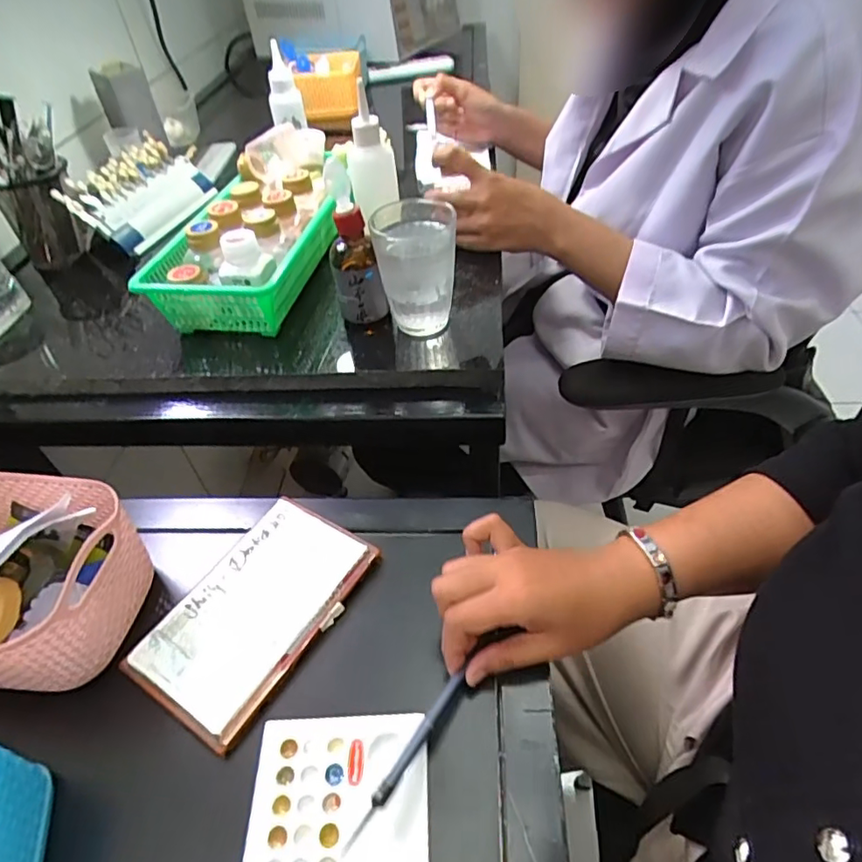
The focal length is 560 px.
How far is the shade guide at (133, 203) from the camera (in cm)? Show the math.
Edge pixels: (99, 234), (189, 155)
Real size ≈ 13.9 cm
Apparent size = sqrt((189 - 99)^2 + (234 - 155)^2) = 120 px
Depth = focal length * real size / apparent size = 560 * 13.9 / 120 = 64.9 cm
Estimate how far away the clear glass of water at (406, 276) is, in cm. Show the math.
Edge pixels: (415, 198), (411, 337)
Real size ≈ 11.6 cm
Apparent size = sqrt((415 - 411)^2 + (337 - 198)^2) = 139 px
Depth = focal length * real size / apparent size = 560 * 11.6 / 139 = 46.7 cm
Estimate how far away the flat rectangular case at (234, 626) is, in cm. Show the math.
Edge pixels: (330, 522), (171, 715)
Real size ≈ 16.9 cm
Apparent size = sqrt((330 - 171)^2 + (715 - 522)^2) = 250 px
Depth = focal length * real size / apparent size = 560 * 16.9 / 250 = 37.9 cm
